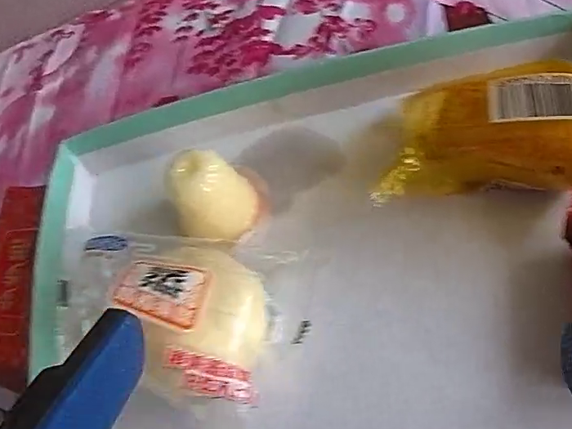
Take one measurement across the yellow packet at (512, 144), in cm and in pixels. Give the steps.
Physical size ≈ 4.8 cm
Endpoints: (508, 68), (515, 188)
Size in pixels = √((515 - 508)² + (188 - 68)²) = 120 px
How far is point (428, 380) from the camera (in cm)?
17.5
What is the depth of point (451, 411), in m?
0.167
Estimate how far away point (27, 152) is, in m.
0.274
